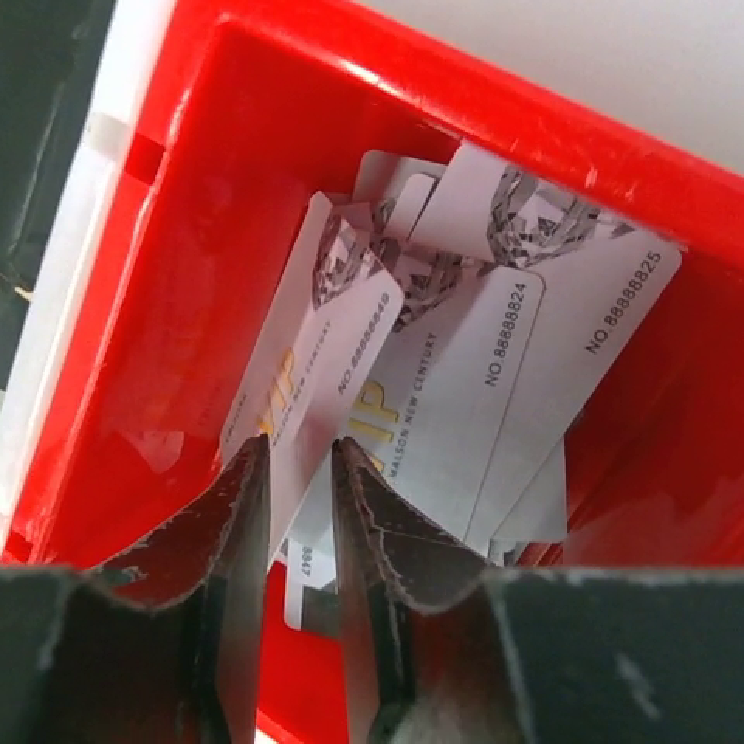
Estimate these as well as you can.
[request] Would it be wrong to say the gripper is to the right of the cards at (523, 341) in the wrist camera image? Return JSON.
[reply] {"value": "yes"}
[request] Sweeping left in the camera image, does the gripper travel toward or away from the cards at (523, 341)? Return JSON.
[reply] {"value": "away from"}
